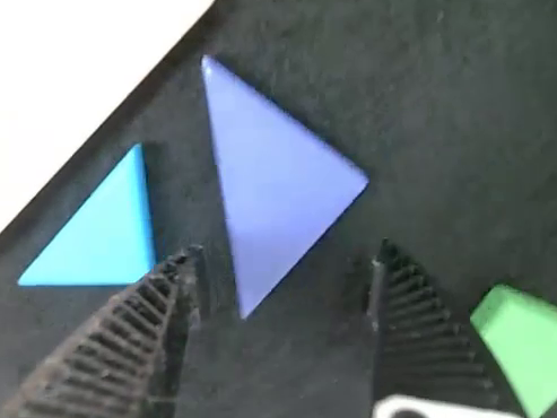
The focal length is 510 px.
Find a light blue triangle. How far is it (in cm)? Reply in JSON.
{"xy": [103, 246], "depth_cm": 13.1}
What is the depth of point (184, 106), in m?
0.124
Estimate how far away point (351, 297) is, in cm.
14.8
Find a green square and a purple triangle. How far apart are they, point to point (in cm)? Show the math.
Green square: pixel (542, 345), depth ~ 14.5 cm
Purple triangle: pixel (287, 184), depth ~ 12.8 cm
Difference in the image plane ~ 8.6 cm
Depth difference = 14.5 - 12.8 = 1.7 cm
Distance = sqrt(difference in the image plane**2 + depth difference**2) = sqrt(8.6**2 + 1.7**2) = 8.8 cm
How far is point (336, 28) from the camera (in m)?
0.117
